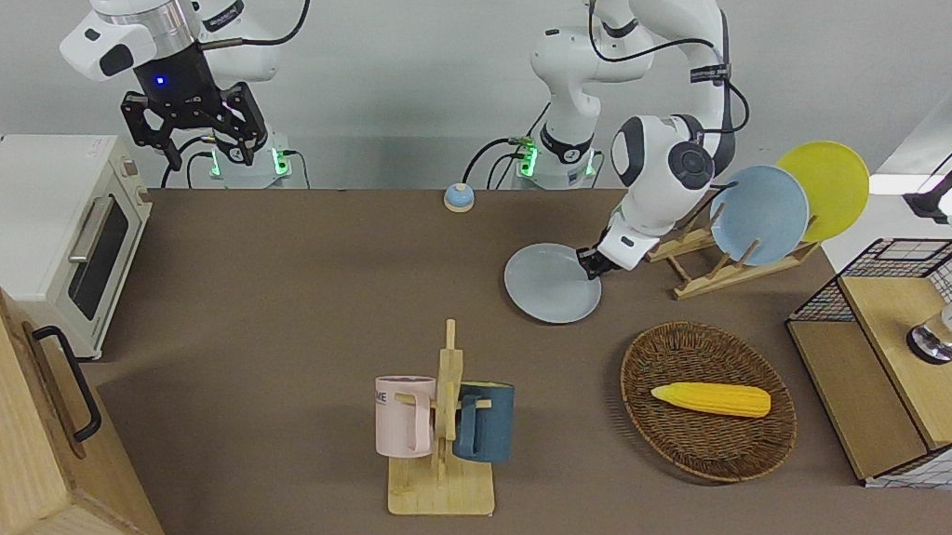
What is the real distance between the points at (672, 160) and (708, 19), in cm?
22.6
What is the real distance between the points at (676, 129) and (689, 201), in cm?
12.4
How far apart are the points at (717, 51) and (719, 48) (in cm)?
0.6
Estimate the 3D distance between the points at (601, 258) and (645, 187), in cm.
20.7
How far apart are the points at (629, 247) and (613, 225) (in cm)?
4.3
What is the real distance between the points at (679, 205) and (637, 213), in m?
0.069
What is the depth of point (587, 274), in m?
1.101
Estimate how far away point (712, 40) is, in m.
0.842
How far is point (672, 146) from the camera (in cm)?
80.2
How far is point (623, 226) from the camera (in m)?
0.910
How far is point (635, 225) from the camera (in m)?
0.890
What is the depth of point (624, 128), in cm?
87.7
